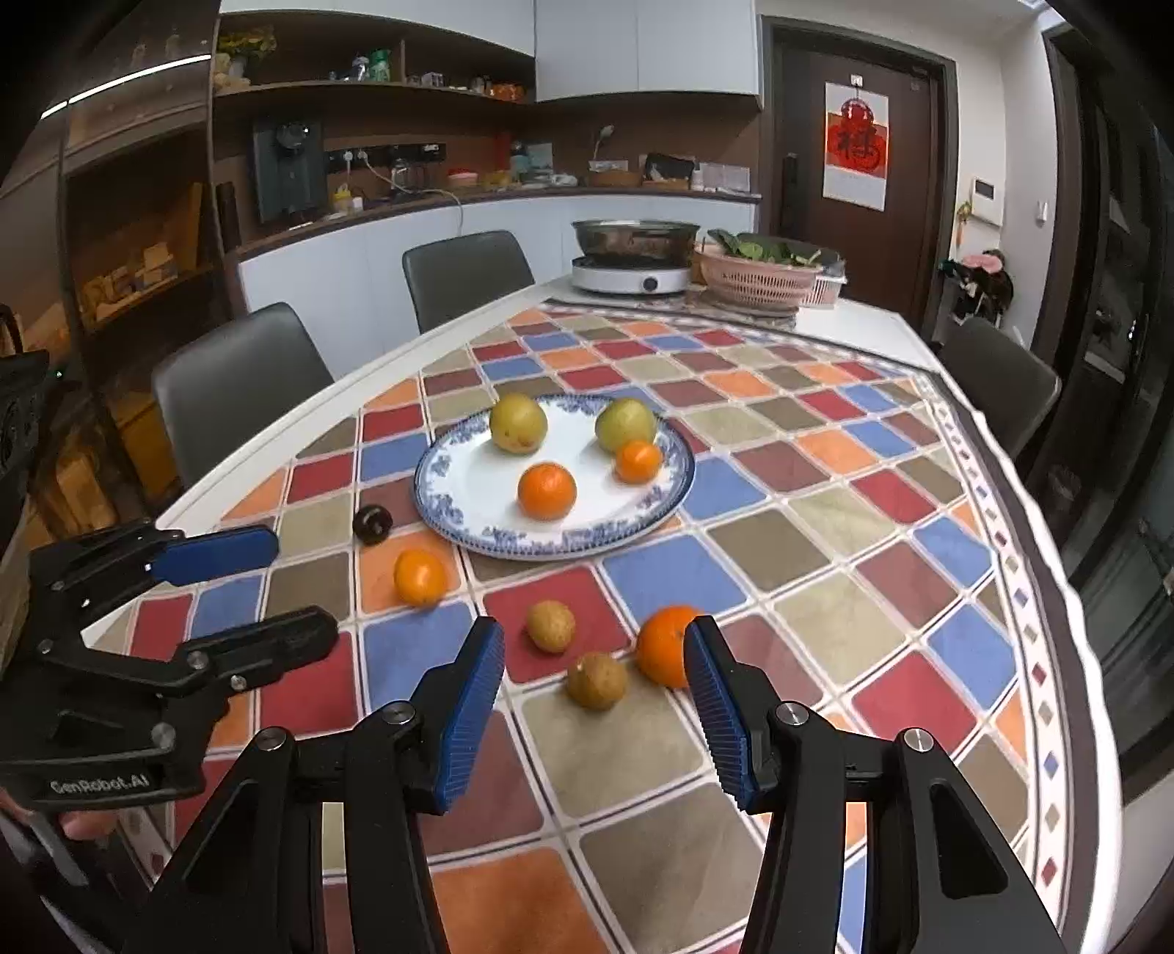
If x were measured rightward from the left edge, which of the dark round fruit at pixel (373, 525) and the image centre would have the higher x, the centre or the object?
Answer: the centre
Which of the two gets the larger horizontal pixel coordinate, the dark round fruit at pixel (373, 525) or the bigger orange at pixel (662, 634)?
Answer: the bigger orange
